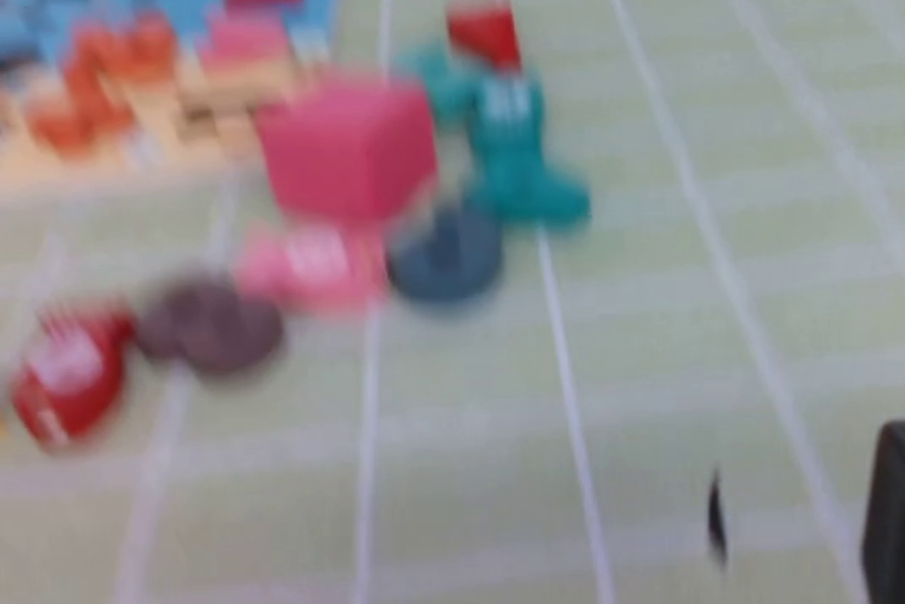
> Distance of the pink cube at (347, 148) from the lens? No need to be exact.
29 centimeters
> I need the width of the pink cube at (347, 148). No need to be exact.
5 centimeters
